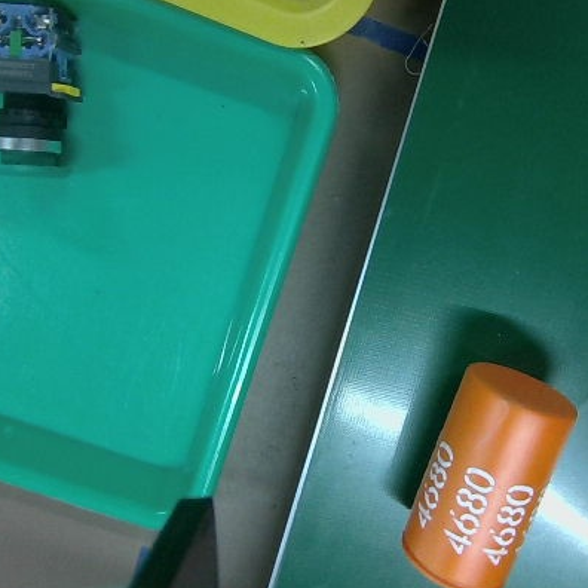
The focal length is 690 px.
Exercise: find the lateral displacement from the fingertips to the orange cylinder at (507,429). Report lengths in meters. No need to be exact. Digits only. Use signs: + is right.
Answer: +0.04
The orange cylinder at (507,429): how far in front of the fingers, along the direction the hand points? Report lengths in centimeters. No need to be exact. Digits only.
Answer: 9
